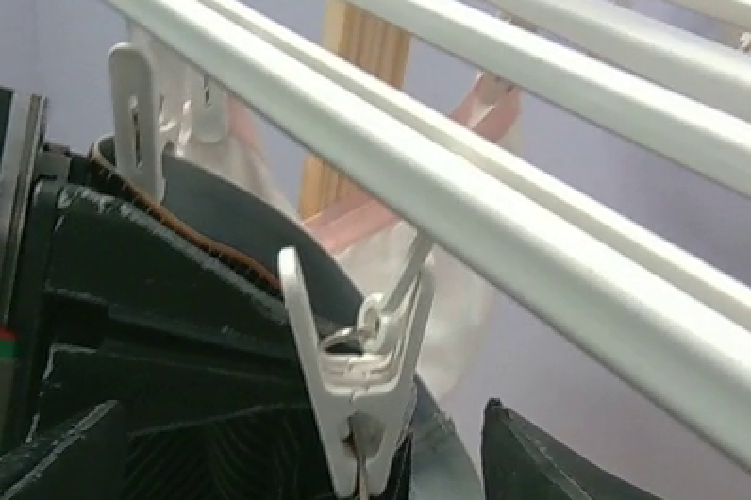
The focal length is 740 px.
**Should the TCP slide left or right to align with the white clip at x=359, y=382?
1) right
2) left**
1) right

